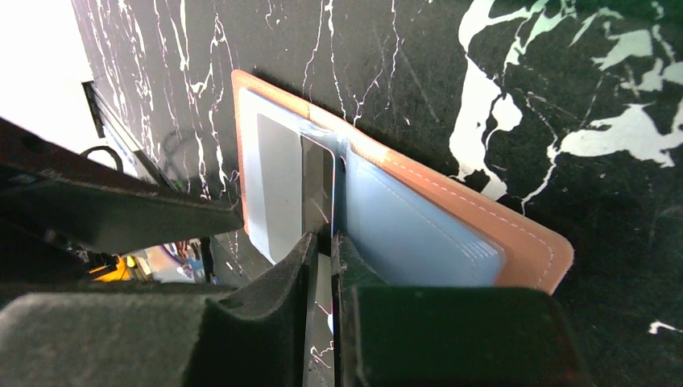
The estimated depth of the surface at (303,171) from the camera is 14.3cm.
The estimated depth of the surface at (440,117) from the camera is 10.0cm.
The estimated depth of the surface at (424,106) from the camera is 10.3cm.
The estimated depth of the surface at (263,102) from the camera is 15.5cm.
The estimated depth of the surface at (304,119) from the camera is 14.1cm.
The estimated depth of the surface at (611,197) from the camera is 7.5cm.
